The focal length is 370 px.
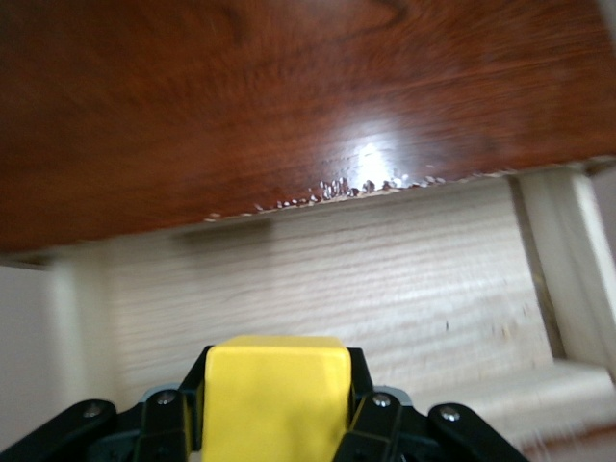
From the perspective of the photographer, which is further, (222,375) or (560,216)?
(560,216)

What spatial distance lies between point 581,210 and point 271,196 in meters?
0.20

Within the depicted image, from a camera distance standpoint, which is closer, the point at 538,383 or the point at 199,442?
the point at 199,442

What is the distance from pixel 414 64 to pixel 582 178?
134mm

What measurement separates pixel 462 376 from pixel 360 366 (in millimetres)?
157

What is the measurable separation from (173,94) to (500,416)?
260mm

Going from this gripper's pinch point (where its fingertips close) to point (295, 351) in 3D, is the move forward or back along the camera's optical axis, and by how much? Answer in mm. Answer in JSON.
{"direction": "back", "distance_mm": 34}

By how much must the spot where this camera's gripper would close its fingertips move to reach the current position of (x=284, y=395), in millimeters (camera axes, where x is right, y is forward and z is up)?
(2, -36, 4)

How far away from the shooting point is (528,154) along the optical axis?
19.4 cm

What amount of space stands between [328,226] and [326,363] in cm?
15.0

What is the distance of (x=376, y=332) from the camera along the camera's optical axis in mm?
260

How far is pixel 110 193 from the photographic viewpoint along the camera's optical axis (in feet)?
0.60

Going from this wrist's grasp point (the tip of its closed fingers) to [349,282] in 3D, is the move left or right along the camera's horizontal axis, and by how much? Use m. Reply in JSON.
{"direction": "right", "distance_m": 0.039}

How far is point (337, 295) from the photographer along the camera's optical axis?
263mm

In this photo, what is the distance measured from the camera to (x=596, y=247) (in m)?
0.23

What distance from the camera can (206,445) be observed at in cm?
12.4

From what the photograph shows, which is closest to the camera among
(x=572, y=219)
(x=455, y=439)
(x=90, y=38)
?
(x=455, y=439)

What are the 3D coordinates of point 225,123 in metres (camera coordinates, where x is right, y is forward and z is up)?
(-0.043, 0.190, 0.056)

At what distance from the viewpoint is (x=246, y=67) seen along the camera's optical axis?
195 millimetres

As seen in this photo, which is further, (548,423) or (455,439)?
(548,423)

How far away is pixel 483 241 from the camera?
0.27 m

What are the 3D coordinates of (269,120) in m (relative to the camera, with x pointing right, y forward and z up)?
(-0.021, 0.191, 0.057)

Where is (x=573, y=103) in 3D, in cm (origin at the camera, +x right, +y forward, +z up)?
(14.2, 19.9, 7.0)

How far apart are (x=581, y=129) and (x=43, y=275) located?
1.222 feet

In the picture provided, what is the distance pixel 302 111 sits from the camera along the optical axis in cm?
19.3

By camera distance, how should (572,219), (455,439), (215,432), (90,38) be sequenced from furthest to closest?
(572,219)
(90,38)
(215,432)
(455,439)

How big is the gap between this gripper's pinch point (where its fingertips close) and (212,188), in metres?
0.09
